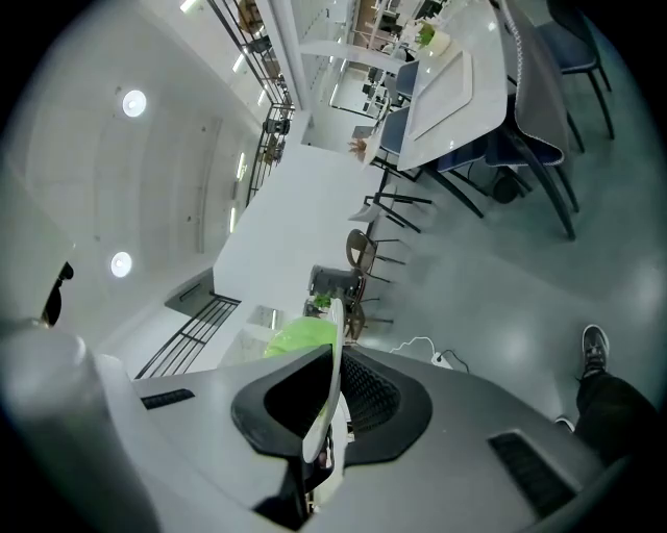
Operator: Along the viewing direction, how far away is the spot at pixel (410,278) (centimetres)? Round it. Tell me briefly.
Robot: The estimated depth of the spot at pixel (410,278) from the camera is 162 cm.
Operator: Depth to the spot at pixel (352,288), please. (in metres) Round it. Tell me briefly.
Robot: The estimated depth of the spot at pixel (352,288) from the camera is 2.96 m.
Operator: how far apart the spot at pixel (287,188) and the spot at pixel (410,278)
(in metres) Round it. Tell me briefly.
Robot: Straight-line distance, the spot at pixel (287,188) to the spot at pixel (410,278): 2.74 m.
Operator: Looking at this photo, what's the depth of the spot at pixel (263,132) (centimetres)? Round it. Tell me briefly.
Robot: The spot at pixel (263,132) sits 358 cm from the camera.
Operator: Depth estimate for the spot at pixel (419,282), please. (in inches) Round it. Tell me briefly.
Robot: Looking through the camera, the spot at pixel (419,282) is about 57 in away.
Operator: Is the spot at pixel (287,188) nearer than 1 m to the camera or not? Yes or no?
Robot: No
